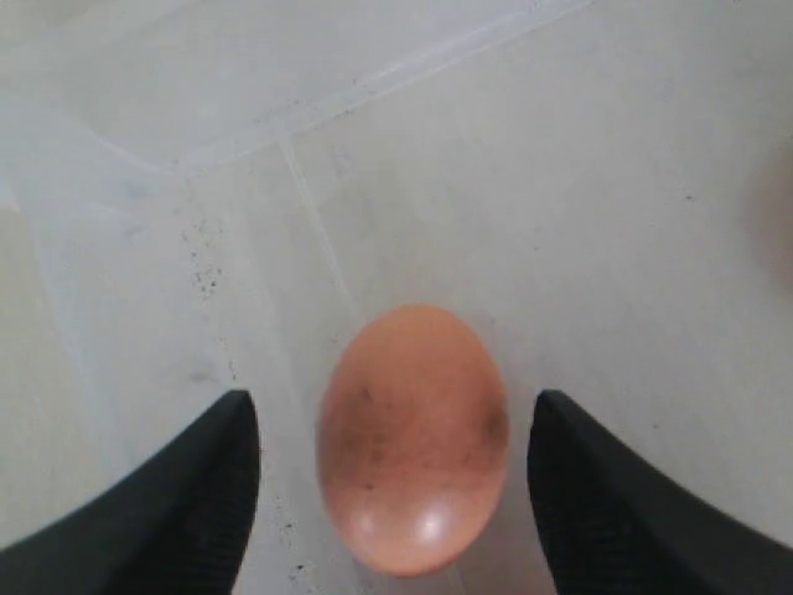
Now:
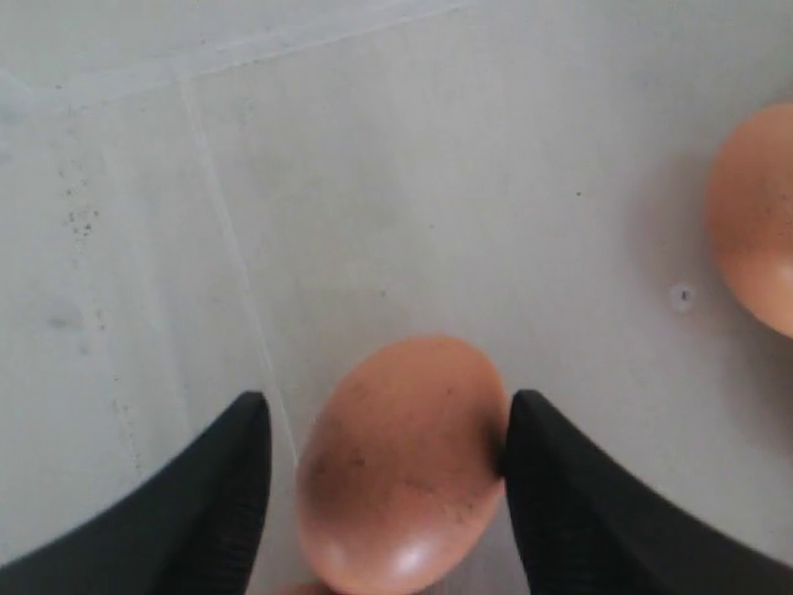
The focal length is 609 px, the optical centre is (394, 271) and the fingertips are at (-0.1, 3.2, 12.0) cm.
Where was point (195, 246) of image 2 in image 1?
[306, 287]
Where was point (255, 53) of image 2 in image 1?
[346, 104]
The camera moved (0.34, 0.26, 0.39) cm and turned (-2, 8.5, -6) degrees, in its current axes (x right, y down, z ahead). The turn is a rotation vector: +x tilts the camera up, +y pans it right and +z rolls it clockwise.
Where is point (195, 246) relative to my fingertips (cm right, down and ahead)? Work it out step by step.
Same point in image 1: (306, 287)
Lens distortion: small
Without the rotation = (306, 287) rotated by (2, -8.5, 6) degrees = (211, 251)
Disparity in x = 211 − 195 = 16 px
Pixels from centre = 211 − 394 = -183 px
Depth = (focal length × move right − pixels from centre × move ahead) ÷ disparity = (609 × 0.34 − (-183) × 0.39) ÷ 16 = (207.06 − (-71.37)) ÷ 16 = 278.43 ÷ 16 = 17.4 cm
Right of the camera = (x − centre x) × depth ÷ focal length = (195 − 394) × 17.4 ÷ 609 = -5.7 cm
Down from the camera = (y − centre y) × depth ÷ focal length = (246 − 271) × 17.4 ÷ 609 = -0.7 cm
Offset = (right, down, depth) − fingertips = (-5.7, -0.7, 17.4) − (-0.1, 3.2, 12.0) = (-5.6, -3.9, 5.4) cm
Between the fingers? no
